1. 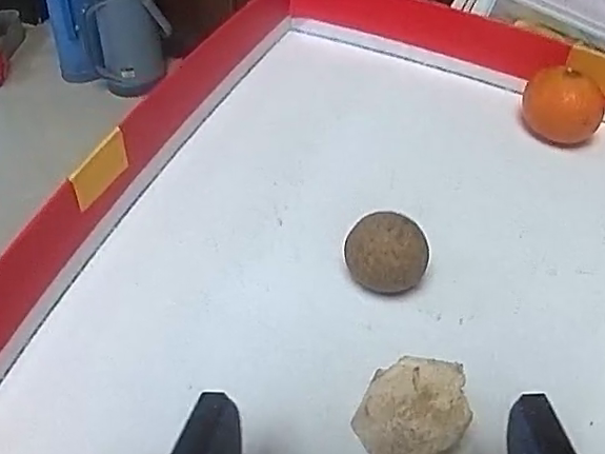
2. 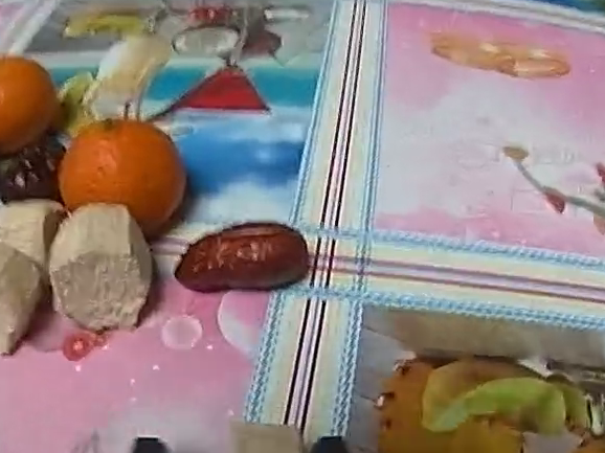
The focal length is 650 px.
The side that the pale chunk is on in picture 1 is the right.
